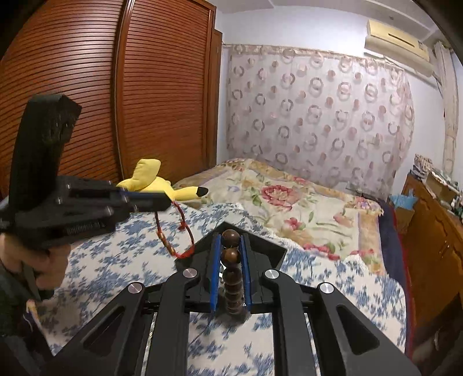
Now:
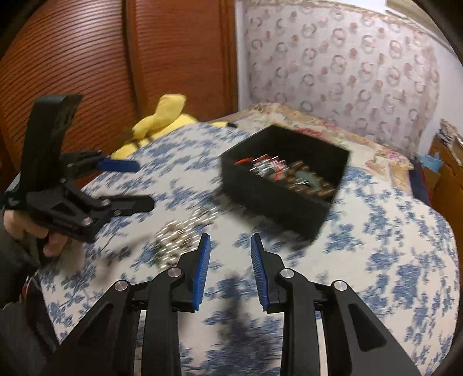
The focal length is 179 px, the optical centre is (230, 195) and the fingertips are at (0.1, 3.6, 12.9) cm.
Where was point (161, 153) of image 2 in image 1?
[135, 231]
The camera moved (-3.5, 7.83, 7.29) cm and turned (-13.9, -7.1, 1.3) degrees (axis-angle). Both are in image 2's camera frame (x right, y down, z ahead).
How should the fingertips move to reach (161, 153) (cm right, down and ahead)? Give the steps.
Same point in image 1: (135, 231)
Lens distortion: too large to triangulate
Depth by eye ≈ 32.7 cm
Right of the camera ≈ -13.7 cm
Down from the camera ≈ -8.3 cm
Offset = (right, down, depth) − fingertips = (-13.7, -8.3, 32.7) − (0.1, 3.6, 12.9) = (-13.8, -11.9, 19.8) cm
Would closing now pinch that exact spot? no
